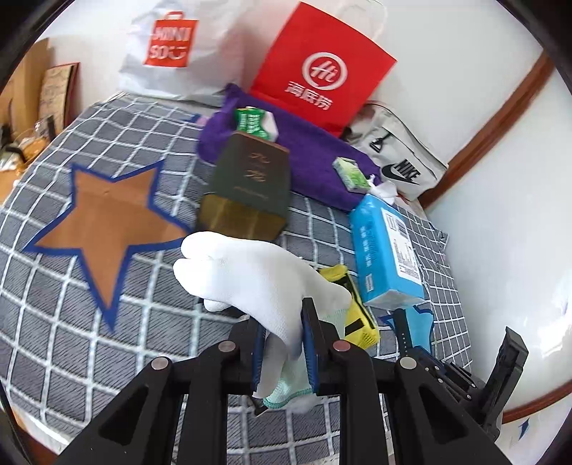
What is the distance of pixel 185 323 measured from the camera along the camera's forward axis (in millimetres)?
158

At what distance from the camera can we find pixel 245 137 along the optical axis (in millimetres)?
228

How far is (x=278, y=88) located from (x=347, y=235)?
320 millimetres

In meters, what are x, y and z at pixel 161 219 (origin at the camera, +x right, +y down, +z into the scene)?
(-0.121, -0.029, 0.194)

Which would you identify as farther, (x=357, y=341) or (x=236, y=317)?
(x=357, y=341)

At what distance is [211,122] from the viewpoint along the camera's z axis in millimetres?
235

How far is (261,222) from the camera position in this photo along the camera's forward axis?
0.194 metres

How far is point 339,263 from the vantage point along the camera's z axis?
11.11 inches

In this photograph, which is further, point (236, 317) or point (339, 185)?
point (339, 185)

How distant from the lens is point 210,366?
0.064 m

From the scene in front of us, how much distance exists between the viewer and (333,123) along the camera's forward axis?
1.368 feet

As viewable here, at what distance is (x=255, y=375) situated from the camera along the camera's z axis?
0.068m

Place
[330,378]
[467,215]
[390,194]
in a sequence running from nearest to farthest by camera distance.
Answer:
[330,378], [390,194], [467,215]

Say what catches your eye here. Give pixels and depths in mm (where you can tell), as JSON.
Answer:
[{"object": "white Miniso bag", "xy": [172, 47]}, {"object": "brown star", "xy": [103, 221], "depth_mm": 160}, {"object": "glove", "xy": [256, 283], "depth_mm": 104}]

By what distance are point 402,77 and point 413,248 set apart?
46.1 cm

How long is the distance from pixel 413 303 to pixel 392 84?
0.547 m

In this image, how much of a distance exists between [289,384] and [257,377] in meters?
0.056

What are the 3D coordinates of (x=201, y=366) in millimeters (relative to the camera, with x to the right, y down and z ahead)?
(-28, 40, 64)
